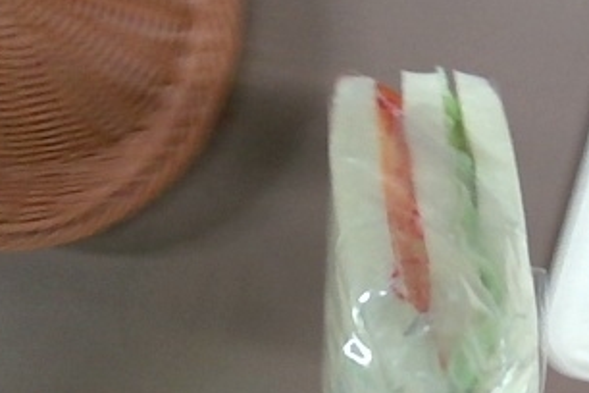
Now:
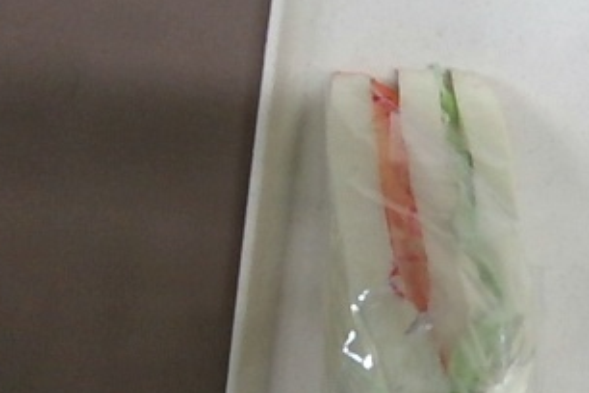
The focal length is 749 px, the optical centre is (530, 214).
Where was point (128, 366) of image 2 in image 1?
hidden
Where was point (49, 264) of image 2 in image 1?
hidden
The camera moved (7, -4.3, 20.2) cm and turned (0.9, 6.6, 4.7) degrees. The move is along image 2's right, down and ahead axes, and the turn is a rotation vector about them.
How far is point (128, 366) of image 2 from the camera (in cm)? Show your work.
Same point in image 1: hidden, so can't triangulate
Depth by eye ~ 24.7 cm
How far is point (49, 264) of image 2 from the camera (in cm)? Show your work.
Same point in image 1: hidden, so can't triangulate
Depth by eye ~ 23.4 cm
